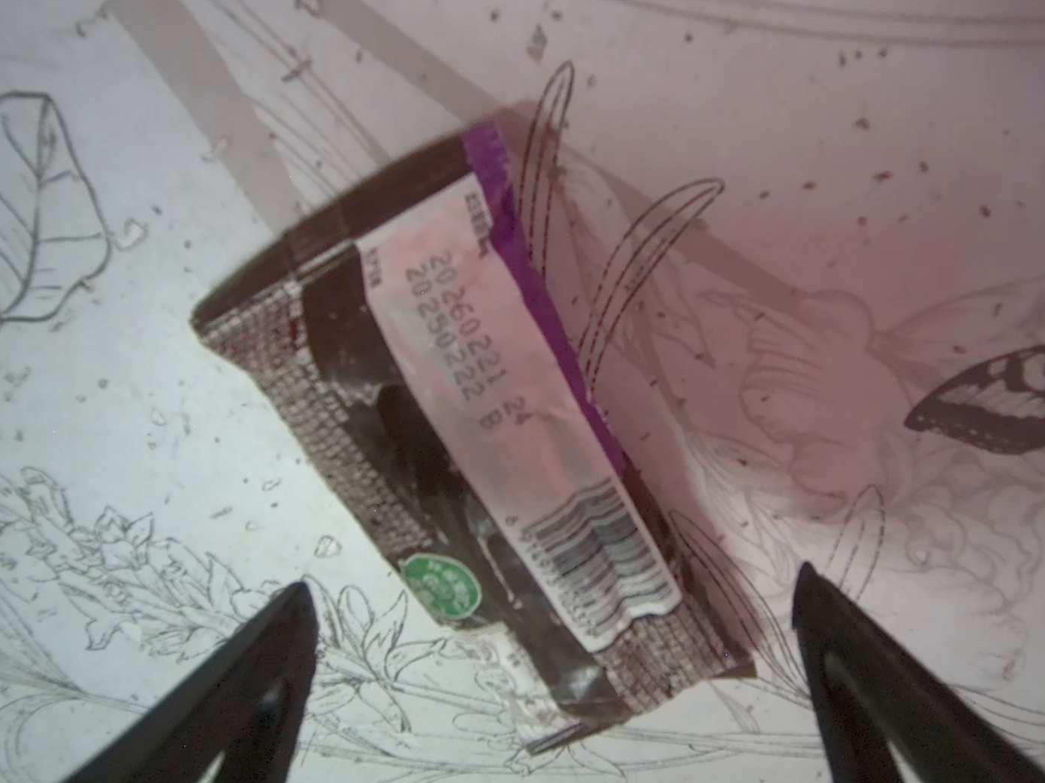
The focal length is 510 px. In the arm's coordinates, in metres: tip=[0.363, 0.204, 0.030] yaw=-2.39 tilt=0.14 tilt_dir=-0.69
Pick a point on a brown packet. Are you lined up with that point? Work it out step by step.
Brown packet: at (584, 642)
Going straight down, the gripper lands at: (547, 609)
Gap right in the picture ≈ 0.007 m
Gap up in the picture ≈ -0.009 m
Picture right, in the arm's axes = (cos(yaw), sin(yaw)) = (cos(-2.39), sin(-2.39)) = (-0.731, -0.683)
Picture up, in the arm's axes = (-sin(yaw), cos(yaw)) = (0.683, -0.731)
Move = gap right × picture right + gap up × picture up = 0.007 × (-0.731, -0.683) + (-0.009) × (0.683, -0.731) = (-0.011, 0.002) m
Goal = tip + move = (0.363, 0.204) + (-0.011, 0.002) = (0.352, 0.206) m
Distance to move = √((-0.011)² + 0.002²) = 0.011 m
Lined up (within 0.02 m)? 0.011 < 0.02, so yes
